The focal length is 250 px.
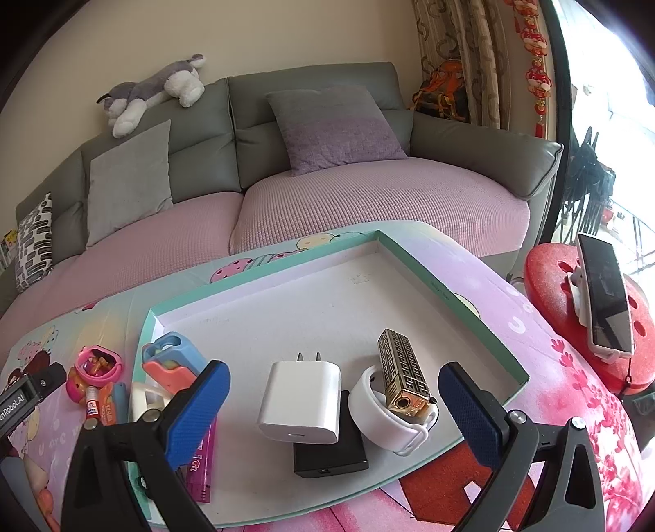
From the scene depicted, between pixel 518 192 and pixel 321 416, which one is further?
pixel 518 192

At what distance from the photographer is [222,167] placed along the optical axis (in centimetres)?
79.4

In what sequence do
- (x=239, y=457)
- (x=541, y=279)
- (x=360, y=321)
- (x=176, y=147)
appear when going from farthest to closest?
(x=176, y=147) → (x=541, y=279) → (x=360, y=321) → (x=239, y=457)

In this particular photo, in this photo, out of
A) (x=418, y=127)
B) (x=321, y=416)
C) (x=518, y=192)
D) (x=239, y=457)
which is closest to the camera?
(x=321, y=416)

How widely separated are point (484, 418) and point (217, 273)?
34.2cm

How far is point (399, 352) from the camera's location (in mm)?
155

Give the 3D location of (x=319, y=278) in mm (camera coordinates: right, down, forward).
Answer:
(-14, -12, 282)

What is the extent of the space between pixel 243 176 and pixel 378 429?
943 millimetres

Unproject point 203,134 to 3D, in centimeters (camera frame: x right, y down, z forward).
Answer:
(-50.4, -60.9, 75.9)

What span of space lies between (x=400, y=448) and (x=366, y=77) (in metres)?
1.254

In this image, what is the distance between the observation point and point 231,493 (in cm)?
11.9

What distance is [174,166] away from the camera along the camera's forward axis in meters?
0.722

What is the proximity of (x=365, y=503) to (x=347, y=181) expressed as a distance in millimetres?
613

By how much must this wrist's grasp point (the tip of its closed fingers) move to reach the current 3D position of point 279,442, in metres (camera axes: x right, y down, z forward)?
(-0.038, 0.070, 0.021)

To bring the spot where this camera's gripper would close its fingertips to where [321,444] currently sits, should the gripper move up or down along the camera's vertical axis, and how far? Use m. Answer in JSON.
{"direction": "down", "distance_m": 0.049}

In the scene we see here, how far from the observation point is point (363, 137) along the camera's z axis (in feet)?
2.377

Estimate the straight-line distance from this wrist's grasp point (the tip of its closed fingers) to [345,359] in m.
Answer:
0.072

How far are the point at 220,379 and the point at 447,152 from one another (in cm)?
97.5

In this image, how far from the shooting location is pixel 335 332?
0.221m

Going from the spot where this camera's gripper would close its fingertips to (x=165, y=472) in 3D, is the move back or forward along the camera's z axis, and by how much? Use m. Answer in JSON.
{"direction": "back", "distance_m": 0.088}

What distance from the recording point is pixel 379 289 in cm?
25.8

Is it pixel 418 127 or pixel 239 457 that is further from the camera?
pixel 418 127

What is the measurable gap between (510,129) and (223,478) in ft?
4.277

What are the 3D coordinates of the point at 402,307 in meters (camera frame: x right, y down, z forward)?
(0.067, 0.017, 0.233)

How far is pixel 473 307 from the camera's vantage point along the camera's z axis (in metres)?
0.220

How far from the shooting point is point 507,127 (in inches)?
27.86

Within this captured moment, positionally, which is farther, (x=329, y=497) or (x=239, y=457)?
(x=239, y=457)
